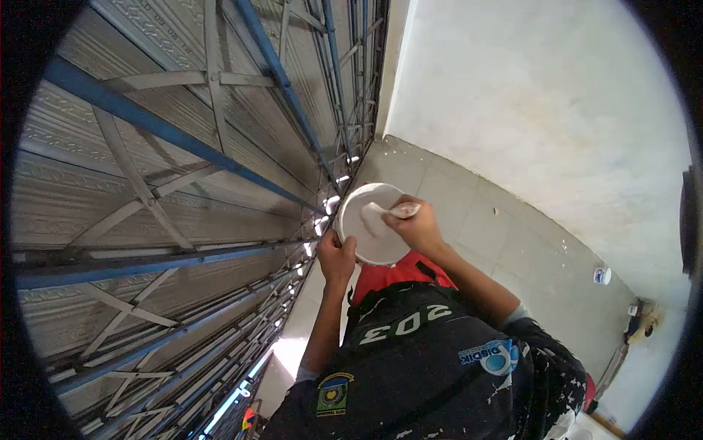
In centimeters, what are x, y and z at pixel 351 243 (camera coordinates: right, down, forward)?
(-0.7, 4.0, 43.3)

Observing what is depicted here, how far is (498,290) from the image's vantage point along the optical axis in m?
0.334

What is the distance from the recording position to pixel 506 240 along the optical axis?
54.37 inches

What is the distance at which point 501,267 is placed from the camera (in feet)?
4.502

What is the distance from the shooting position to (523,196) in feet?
4.169

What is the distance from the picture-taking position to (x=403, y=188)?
1407 mm

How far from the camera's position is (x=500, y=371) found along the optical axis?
0.480ft

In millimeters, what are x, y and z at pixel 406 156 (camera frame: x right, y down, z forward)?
(341, -435, 1424)

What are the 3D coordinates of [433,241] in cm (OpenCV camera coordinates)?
(13.6, 3.4, 37.5)

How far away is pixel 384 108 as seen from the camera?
1.042 meters

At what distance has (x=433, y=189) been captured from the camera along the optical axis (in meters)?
1.424

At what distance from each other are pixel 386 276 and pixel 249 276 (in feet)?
1.388

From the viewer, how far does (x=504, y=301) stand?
323 mm
